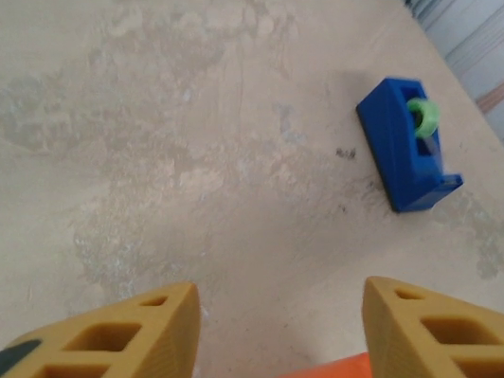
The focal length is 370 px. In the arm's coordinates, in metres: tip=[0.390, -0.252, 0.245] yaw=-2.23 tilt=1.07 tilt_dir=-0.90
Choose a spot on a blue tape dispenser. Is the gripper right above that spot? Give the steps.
Blue tape dispenser: pixel (406, 144)
Where the gripper would land: (151, 357)
Gap right in the picture: about 0.231 m
Gap up in the picture: about 0.217 m
Picture right, in the arm's axes = (cos(yaw), sin(yaw)) = (cos(-2.23), sin(-2.23)) = (-0.612, -0.790)
Picture up, in the arm's axes = (-sin(yaw), cos(yaw)) = (0.790, -0.612)
Move = gap right * picture right + gap up * picture up = 0.231 * (-0.612, -0.790) + 0.217 * (0.790, -0.612) = (0.030, -0.315) m
New position = tip + move = (0.390, -0.252) + (0.030, -0.315) = (0.420, -0.567) m
Distance to move = sqrt(0.030^2 + (-0.315)^2) = 0.316 m
Lined up (within 0.02 m)? 0.316 >= 0.02, so no
